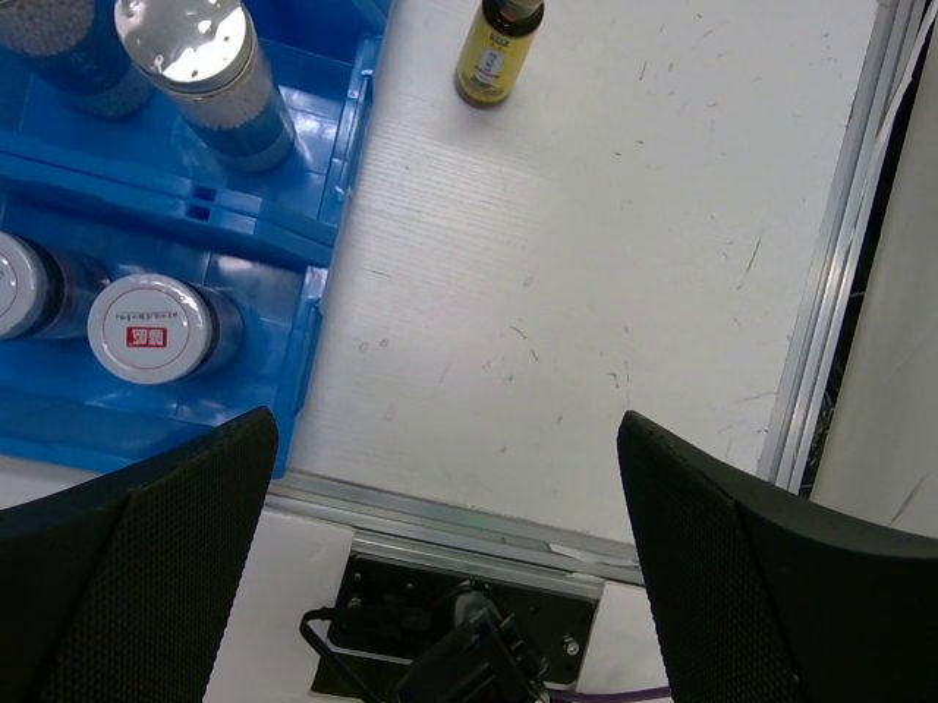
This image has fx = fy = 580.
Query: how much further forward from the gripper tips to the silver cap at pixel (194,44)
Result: 19.1cm
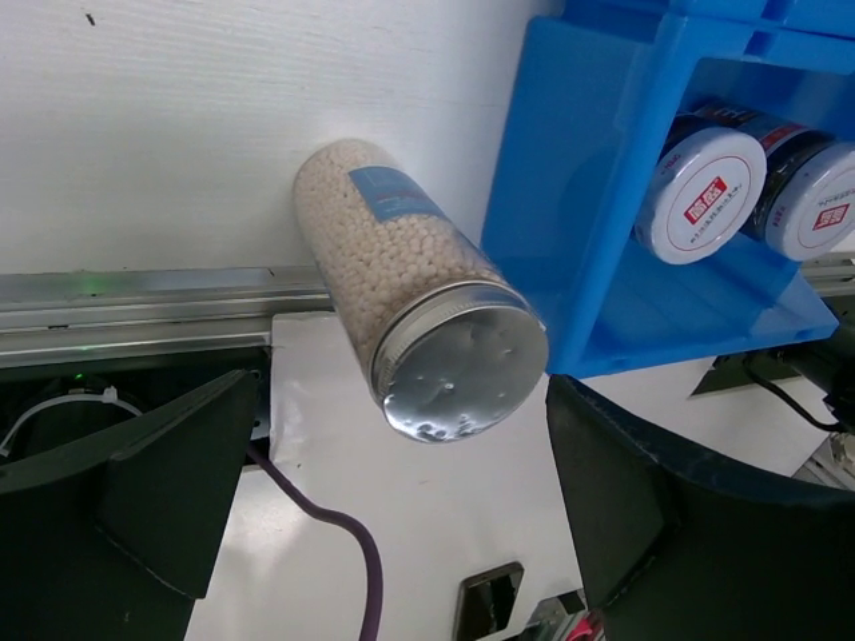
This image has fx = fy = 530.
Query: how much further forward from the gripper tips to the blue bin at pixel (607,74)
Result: 12.1cm
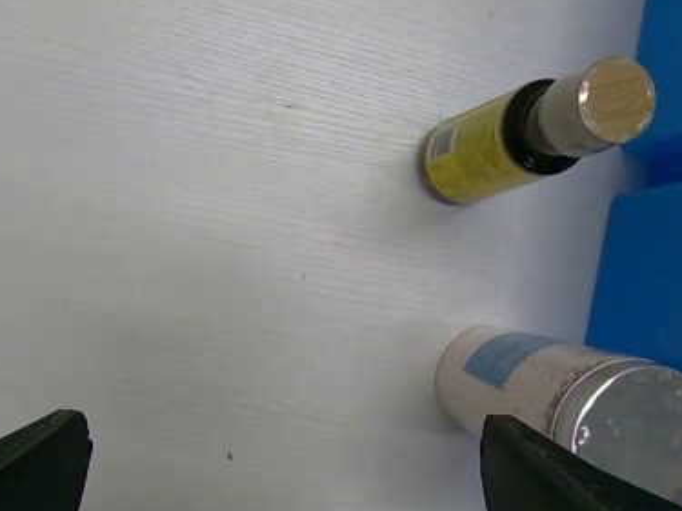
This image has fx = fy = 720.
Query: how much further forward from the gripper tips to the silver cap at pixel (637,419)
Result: 5.6cm
